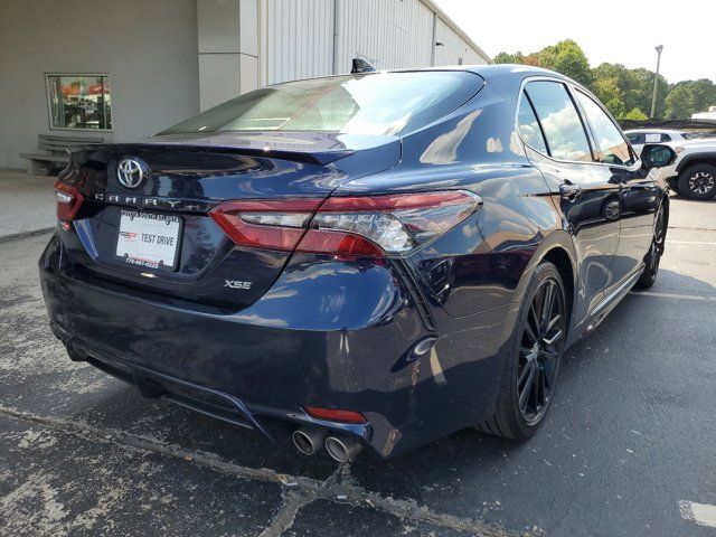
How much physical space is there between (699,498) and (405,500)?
1119 millimetres

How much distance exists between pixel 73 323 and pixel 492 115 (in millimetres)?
1866

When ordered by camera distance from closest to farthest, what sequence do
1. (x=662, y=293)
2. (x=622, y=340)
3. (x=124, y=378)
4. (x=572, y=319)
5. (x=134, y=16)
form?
(x=124, y=378) < (x=572, y=319) < (x=622, y=340) < (x=662, y=293) < (x=134, y=16)

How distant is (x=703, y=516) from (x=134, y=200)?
233cm

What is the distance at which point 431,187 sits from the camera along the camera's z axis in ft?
6.26

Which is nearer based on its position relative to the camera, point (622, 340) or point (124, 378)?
point (124, 378)

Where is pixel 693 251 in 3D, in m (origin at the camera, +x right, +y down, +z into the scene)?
(4.04, -0.21, 7.18)

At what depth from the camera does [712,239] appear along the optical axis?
315 inches

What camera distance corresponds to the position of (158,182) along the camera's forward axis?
203 cm

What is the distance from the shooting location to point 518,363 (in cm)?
241

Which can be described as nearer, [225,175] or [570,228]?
[225,175]

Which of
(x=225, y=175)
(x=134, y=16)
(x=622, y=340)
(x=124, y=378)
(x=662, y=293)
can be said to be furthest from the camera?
(x=134, y=16)

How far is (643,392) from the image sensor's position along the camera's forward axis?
3.18 metres

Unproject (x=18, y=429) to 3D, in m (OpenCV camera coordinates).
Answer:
(-1.54, 0.73, 2.69)

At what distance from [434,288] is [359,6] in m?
13.4

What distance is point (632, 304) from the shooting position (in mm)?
4812

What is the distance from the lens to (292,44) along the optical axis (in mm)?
10727

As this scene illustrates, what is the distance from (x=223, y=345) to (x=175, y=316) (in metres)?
0.21

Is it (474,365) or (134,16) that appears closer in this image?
(474,365)

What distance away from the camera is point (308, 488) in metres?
2.29

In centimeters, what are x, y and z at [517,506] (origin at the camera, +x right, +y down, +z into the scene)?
(59, 87, 219)

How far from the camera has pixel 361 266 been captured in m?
1.73

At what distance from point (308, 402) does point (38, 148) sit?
13.7m
